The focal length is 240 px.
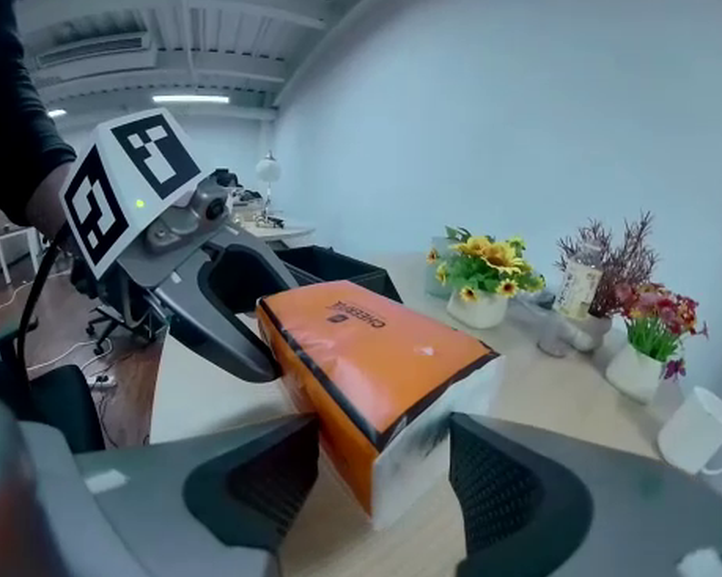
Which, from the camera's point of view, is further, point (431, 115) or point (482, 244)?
point (431, 115)

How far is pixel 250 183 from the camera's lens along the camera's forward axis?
5.132 meters

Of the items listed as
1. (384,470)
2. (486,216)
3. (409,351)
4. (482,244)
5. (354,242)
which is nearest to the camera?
(384,470)

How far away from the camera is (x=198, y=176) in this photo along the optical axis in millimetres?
136

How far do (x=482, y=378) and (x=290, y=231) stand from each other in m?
1.425

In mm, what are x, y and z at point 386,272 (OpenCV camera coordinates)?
(44, -28, 420)

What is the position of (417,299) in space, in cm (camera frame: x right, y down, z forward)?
(13.6, 2.6, 55.7)

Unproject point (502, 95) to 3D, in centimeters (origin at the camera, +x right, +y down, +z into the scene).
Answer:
(62.0, -89.8, 80.5)

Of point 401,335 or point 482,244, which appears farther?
point 482,244

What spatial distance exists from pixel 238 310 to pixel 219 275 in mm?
42

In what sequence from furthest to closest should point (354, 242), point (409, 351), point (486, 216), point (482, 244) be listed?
point (354, 242)
point (486, 216)
point (482, 244)
point (409, 351)

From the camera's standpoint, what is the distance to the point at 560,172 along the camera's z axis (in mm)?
673

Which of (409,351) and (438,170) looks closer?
(409,351)

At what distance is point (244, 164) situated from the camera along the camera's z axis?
494.5cm

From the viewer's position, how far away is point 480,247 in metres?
0.437

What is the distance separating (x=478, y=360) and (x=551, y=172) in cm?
103.7

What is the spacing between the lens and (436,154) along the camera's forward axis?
3.992 ft

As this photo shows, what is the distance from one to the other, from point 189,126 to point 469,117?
6.116 metres

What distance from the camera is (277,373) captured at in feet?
0.486

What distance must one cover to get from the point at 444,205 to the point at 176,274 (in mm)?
1303

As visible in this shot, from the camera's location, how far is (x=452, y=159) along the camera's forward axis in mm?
1129

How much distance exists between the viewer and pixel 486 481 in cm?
5.6

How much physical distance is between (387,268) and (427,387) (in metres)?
0.713
